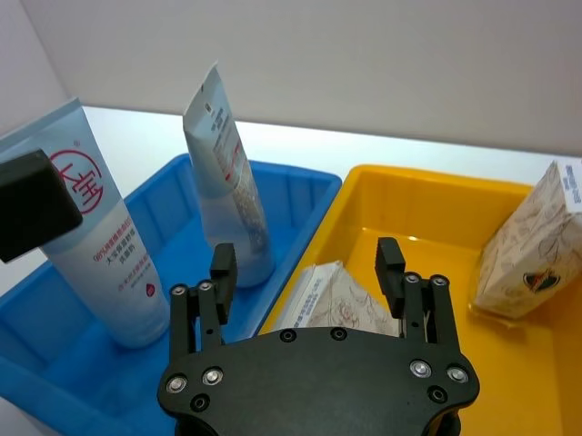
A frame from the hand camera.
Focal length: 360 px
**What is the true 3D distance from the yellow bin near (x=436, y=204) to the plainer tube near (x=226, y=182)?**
181 mm

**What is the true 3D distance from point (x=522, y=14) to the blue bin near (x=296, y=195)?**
301 mm

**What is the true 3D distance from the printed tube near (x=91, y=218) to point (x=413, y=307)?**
187 mm

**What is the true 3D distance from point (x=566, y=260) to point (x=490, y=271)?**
57 mm

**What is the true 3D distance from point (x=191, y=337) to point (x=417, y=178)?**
228 mm

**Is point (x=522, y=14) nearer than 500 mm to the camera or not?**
yep

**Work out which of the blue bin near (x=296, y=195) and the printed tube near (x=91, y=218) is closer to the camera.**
the printed tube

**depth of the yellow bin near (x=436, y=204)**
305 mm

